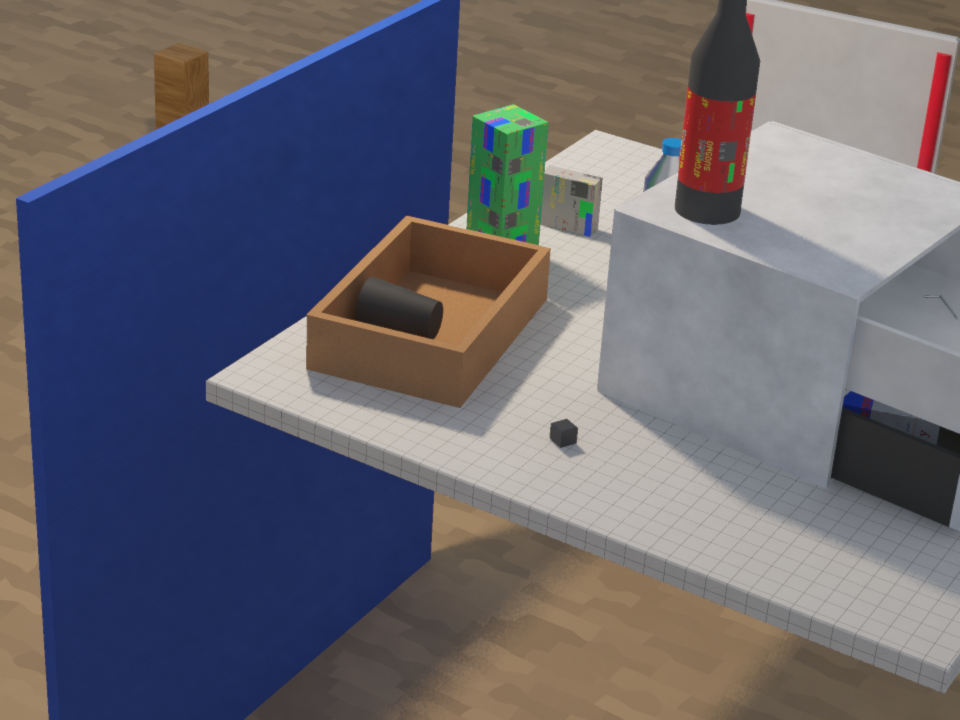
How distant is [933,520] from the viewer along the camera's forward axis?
7.412 feet

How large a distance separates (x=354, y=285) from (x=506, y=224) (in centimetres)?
26.5

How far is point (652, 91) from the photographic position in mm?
5712

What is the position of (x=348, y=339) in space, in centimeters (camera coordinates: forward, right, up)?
(243.9, -15.5, 2.4)

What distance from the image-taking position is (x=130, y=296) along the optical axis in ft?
8.89

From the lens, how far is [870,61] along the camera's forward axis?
12.674ft

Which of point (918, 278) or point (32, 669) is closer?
point (918, 278)

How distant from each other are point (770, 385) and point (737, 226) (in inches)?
7.26

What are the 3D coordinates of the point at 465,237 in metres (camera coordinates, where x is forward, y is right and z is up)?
(2.657, -0.019, 0.157)

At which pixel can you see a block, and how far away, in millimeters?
[563, 433], 2350 millimeters

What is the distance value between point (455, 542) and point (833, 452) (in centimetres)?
156.7

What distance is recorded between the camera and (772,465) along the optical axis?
2.35 meters

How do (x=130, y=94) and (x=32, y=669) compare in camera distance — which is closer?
(x=32, y=669)

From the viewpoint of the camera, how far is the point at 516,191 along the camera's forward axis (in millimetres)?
2687

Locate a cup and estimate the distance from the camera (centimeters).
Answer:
[398, 309], 251.0 centimeters

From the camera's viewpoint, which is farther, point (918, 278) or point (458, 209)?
point (458, 209)

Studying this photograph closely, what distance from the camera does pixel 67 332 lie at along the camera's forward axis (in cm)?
261.8

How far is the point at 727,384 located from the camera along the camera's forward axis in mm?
2348

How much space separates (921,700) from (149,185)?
161.8cm
